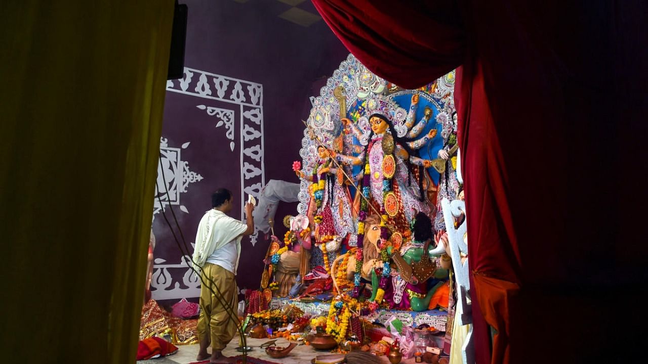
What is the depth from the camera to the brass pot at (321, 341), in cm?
511.3
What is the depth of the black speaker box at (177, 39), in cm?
180.0
